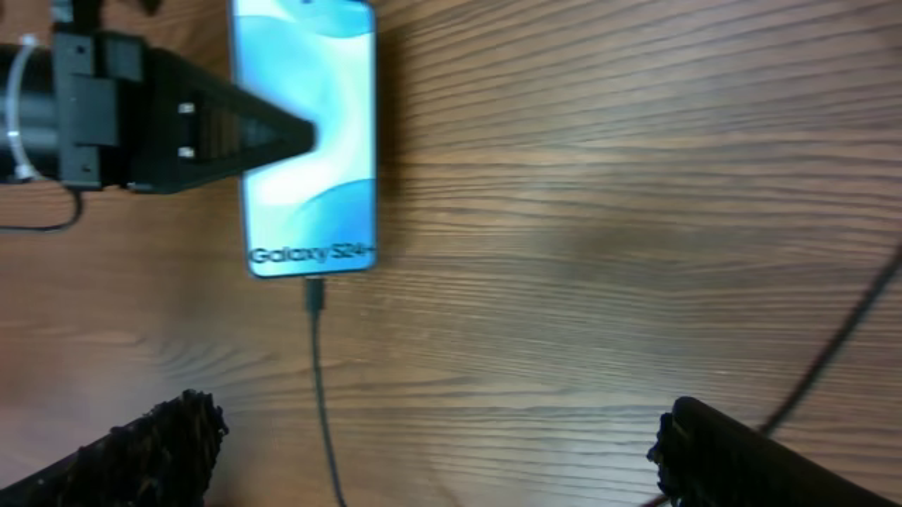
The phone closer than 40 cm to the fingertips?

Yes

